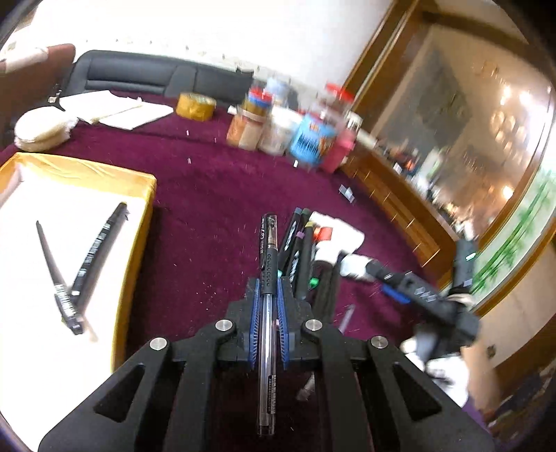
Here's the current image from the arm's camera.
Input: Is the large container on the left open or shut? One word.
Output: Open
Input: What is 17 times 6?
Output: 17 times 6 is 102.
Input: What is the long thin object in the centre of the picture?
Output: It is a slim black and silver object that looks like a pen.
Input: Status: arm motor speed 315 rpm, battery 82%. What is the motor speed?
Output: The arm motor speed is 315 rpm.
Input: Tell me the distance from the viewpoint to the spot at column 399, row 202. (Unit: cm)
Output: 93.5 centimetres
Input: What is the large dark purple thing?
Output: It is the surface of a table, possibly covered with a cloth.
